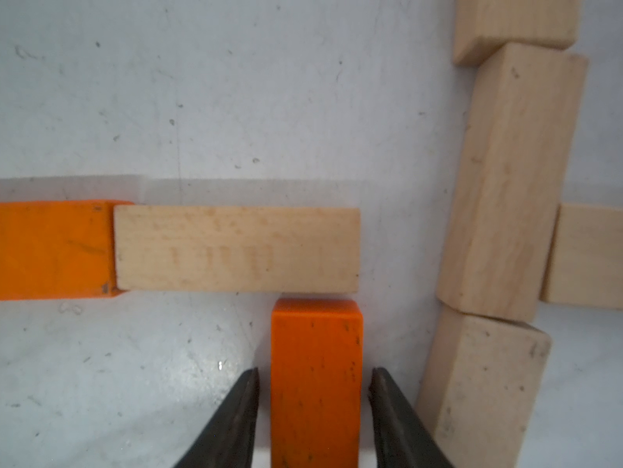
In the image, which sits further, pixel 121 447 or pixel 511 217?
pixel 121 447

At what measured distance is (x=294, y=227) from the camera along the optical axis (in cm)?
8.0

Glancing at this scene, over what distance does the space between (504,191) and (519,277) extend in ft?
0.082

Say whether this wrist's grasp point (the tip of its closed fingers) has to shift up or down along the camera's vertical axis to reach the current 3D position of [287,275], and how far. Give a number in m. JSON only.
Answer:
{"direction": "up", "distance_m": 0.039}

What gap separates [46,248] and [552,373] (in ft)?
0.576

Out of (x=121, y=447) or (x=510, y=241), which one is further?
(x=121, y=447)

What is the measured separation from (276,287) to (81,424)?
0.302ft

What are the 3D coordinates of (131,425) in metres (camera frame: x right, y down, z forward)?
(-0.067, 0.066, 0.098)

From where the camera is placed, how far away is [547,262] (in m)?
0.080

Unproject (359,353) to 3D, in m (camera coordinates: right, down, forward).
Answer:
(0.015, 0.035, 0.082)

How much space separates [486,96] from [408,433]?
0.092 m

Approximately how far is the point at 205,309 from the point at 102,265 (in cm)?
3.4

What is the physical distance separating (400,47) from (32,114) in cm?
12.7

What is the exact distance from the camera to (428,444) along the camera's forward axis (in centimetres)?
6.2

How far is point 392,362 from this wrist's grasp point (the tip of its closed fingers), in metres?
0.029

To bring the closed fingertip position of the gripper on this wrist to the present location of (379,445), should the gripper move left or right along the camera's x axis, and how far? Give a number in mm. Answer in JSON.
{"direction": "right", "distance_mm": 20}

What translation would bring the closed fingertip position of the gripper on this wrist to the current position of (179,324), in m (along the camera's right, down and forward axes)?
(-0.050, -0.020, 0.001)

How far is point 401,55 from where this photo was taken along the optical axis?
8.7 cm

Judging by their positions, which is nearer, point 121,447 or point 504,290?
point 504,290

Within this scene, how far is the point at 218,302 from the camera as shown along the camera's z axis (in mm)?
96

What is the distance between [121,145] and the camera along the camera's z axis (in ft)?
0.299

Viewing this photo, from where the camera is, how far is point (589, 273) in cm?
7.9

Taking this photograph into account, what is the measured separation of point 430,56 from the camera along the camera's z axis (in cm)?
8.7

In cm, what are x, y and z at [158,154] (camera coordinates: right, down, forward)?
(-5.3, -2.6, 9.1)

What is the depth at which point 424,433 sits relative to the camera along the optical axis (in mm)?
65
